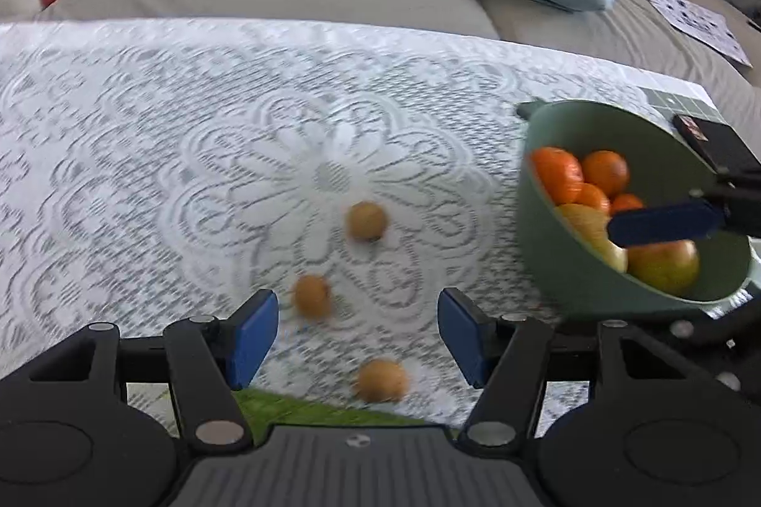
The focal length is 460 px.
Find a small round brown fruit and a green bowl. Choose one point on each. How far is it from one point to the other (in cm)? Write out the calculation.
Small round brown fruit: at (384, 380), depth ≈ 22.1 cm
Green bowl: at (566, 268), depth ≈ 24.3 cm
Gap across the image ≈ 11.8 cm
Depth gap = 24.3 − 22.1 = 2.2 cm
Distance = √(gap across the image² + depth gap²) = √(11.8² + 2.2²) = 12.0 cm
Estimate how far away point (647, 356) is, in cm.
7.4
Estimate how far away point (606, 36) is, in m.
0.695
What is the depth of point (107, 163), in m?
0.330
